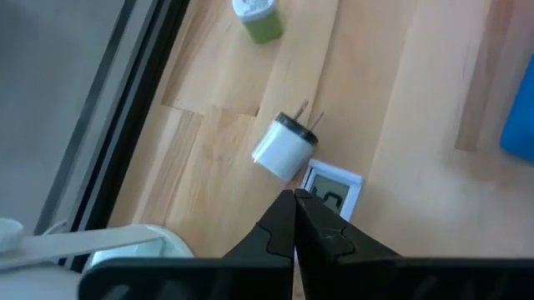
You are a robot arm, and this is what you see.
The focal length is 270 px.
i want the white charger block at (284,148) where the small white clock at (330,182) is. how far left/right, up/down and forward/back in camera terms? right by 31 millimetres; down by 22 millimetres; forward by 14 millimetres
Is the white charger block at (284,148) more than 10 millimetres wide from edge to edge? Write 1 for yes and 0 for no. 1
